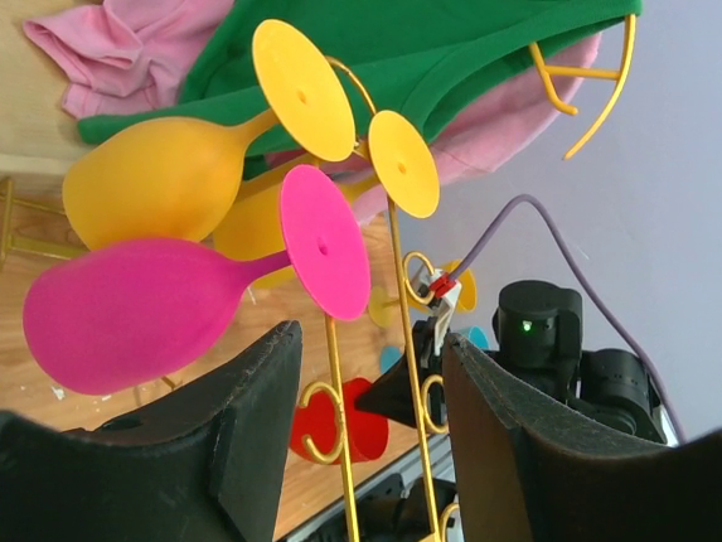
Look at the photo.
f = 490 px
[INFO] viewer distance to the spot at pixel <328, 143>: 9.8 inches
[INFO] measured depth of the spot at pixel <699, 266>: 27.9 inches
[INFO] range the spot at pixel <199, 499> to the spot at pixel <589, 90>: 34.8 inches
